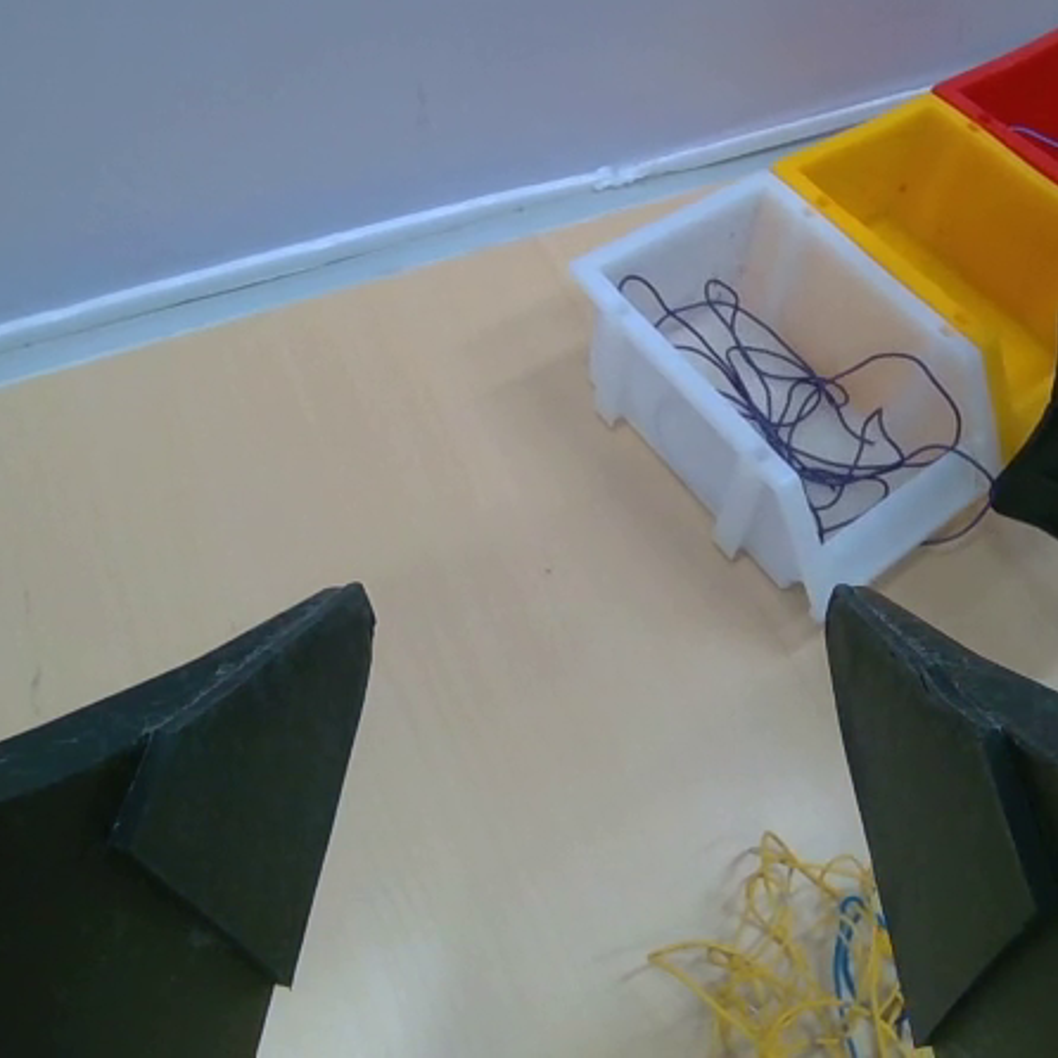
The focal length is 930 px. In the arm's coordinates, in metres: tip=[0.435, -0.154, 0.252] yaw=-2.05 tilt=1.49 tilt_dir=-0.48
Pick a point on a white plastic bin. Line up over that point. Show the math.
White plastic bin: at (755, 238)
Where the gripper would land: (570, 902)
Offset right in the picture ≈ 0.079 m
Offset up in the picture ≈ 0.297 m
Picture right, in the arm's axes = (cos(yaw), sin(yaw)) = (cos(-2.05), sin(-2.05)) = (-0.461, -0.887)
Picture up, in the arm's axes = (-sin(yaw), cos(yaw)) = (0.887, -0.461)
Move = offset right · picture right + offset up · picture up = 0.079 · (-0.461, -0.887) + 0.297 · (0.887, -0.461) = (0.227, -0.207) m
Target = tip + move = (0.435, -0.154) + (0.227, -0.207) = (0.662, -0.361) m
Length of the move = √(0.227² + (-0.207)²) = 0.307 m
Lined up before moving (within 0.02 m)? 0.307 ≥ 0.02, so no
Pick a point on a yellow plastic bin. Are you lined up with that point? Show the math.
Yellow plastic bin: at (923, 190)
Where the gripper would land: (570, 902)
Offset right in the picture ≈ 0.182 m
Offset up in the picture ≈ 0.363 m
Picture right, in the arm's axes = (cos(yaw), sin(yaw)) = (cos(-2.05), sin(-2.05)) = (-0.461, -0.887)
Picture up, in the arm's axes = (-sin(yaw), cos(yaw)) = (0.887, -0.461)
Move = offset right · picture right + offset up · picture up = 0.182 · (-0.461, -0.887) + 0.363 · (0.887, -0.461) = (0.238, -0.329) m
Target = tip + move = (0.435, -0.154) + (0.238, -0.329) = (0.673, -0.483) m
Length of the move = √(0.238² + (-0.329)²) = 0.406 m
Lined up (within 0.02 m)? 0.406 ≥ 0.02, so no
